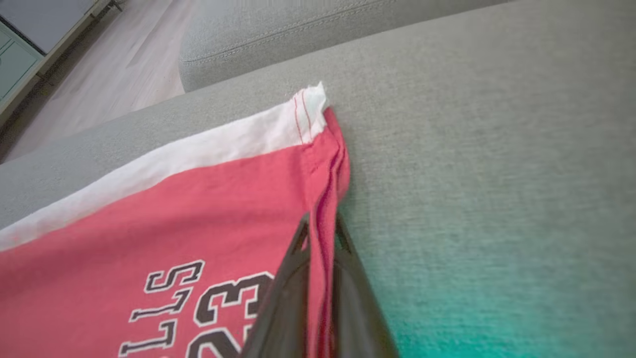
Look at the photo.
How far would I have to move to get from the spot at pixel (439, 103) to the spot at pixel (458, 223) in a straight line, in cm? Estimated: 6.5 centimeters.
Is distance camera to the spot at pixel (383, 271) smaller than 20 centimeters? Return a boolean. True
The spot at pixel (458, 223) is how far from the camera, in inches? Somewhere near 3.6 inches.
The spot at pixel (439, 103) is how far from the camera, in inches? It's about 4.8 inches away.
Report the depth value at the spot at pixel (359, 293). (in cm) The camera is 6.5 centimeters from the spot at pixel (359, 293).
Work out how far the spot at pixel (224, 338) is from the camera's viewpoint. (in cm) Estimated at 8.0 centimeters.
